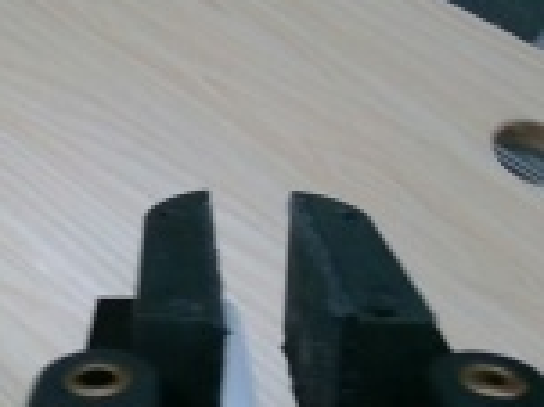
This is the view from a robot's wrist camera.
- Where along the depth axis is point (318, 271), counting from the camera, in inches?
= 3.5
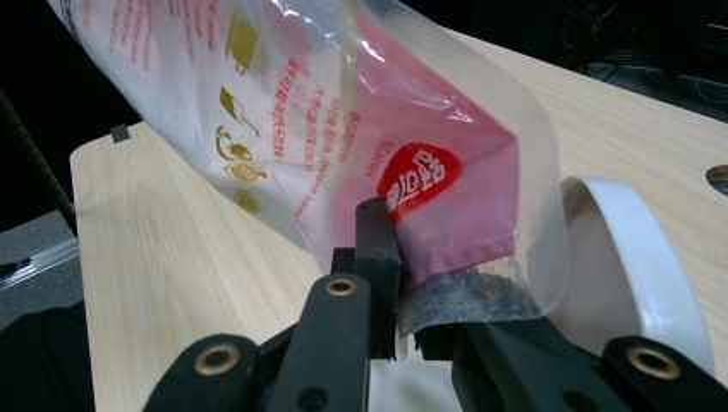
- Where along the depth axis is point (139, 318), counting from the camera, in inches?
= 11.7
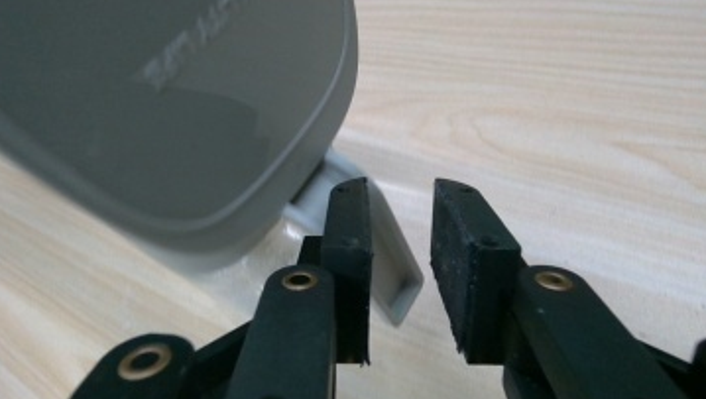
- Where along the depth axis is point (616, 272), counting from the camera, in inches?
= 6.6
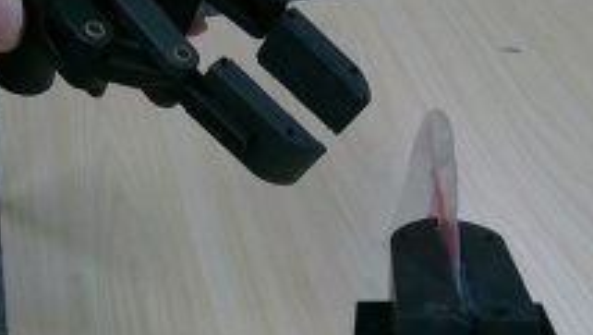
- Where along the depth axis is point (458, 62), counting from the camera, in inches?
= 18.2
